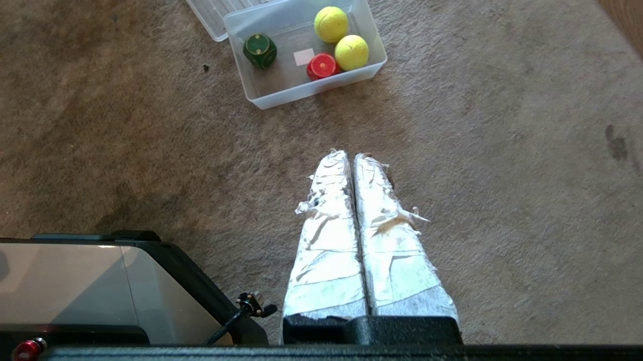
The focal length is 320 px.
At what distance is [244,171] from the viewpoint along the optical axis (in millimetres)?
635

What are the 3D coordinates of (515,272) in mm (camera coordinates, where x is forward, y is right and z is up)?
(627, 382, -175)

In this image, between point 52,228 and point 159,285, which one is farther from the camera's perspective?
point 52,228

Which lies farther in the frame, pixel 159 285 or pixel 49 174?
pixel 49 174

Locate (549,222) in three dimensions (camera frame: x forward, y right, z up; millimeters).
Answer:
(639, 459, -79)

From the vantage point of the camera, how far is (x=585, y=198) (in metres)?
0.646

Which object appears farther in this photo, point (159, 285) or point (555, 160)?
point (555, 160)

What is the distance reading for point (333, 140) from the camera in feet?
2.109

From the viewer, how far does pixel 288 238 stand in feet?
2.035

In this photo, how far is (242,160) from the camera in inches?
25.08

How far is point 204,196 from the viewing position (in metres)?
0.629

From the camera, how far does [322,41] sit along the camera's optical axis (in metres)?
0.664

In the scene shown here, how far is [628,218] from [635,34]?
0.396 m

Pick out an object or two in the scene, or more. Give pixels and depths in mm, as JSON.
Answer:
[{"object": "green die", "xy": [260, 49], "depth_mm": 606}]

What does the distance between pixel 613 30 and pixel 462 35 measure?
0.332 m

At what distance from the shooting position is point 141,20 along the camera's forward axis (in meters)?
0.673

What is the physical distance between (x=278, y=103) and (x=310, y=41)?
15.0cm

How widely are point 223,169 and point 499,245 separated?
0.563 meters
